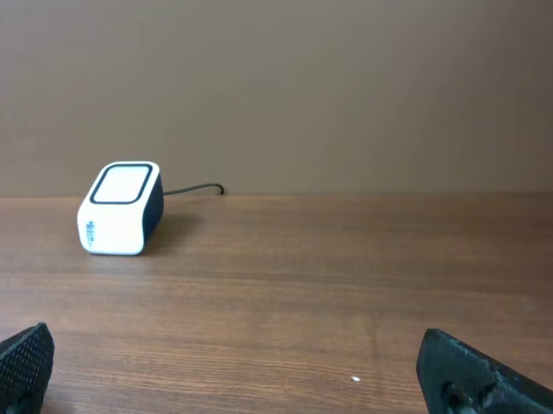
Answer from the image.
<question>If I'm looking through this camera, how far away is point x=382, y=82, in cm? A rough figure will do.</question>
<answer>56 centimetres.</answer>
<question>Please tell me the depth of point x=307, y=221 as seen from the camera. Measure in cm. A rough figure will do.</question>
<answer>About 55 centimetres.</answer>
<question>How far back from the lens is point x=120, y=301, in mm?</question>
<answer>I'd say 391 millimetres.</answer>
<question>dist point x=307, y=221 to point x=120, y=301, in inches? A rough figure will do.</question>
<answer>~11 inches</answer>
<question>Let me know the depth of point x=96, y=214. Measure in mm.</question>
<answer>Looks like 455 millimetres.</answer>
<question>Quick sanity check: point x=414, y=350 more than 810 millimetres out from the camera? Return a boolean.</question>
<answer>False</answer>
